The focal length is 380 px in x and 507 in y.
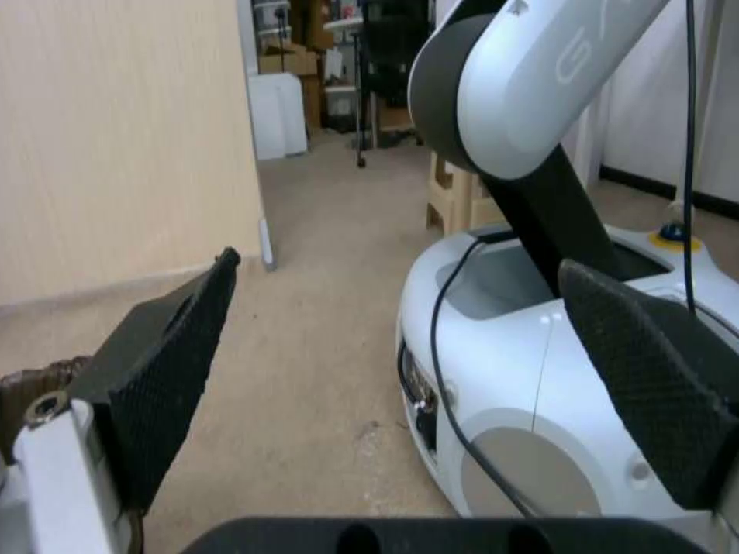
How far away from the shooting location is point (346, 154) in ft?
9.18

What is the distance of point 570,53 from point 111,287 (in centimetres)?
143.3

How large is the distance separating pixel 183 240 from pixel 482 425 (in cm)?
120.5

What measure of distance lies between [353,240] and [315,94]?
7.960 ft

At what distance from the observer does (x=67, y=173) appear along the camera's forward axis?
1185 mm

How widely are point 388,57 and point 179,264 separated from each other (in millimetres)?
1576

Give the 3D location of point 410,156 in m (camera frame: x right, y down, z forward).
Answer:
(0.284, -0.625, 2.637)

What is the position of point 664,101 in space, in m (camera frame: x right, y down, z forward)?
(1.199, -0.535, 1.523)

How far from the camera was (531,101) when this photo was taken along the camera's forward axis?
0.39 metres

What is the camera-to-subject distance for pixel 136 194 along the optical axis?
1256mm

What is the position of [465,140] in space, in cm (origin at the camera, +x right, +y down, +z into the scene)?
(11.2, -11.9, 44.0)

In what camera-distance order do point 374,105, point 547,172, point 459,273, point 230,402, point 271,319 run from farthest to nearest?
point 374,105
point 271,319
point 230,402
point 459,273
point 547,172

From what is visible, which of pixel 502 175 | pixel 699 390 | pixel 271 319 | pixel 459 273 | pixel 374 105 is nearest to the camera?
pixel 699 390

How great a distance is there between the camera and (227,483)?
65.6cm

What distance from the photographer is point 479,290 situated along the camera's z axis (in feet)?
2.13

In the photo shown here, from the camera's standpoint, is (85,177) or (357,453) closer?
(357,453)

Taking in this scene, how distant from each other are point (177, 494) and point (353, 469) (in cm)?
30.3

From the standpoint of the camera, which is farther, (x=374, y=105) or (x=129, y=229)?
(x=374, y=105)

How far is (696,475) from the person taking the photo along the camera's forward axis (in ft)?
0.24

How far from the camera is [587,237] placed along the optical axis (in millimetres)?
532

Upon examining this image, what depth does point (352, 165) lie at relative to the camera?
2.52 meters

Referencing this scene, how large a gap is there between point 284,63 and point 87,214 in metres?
2.54

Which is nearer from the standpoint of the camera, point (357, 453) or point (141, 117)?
point (357, 453)
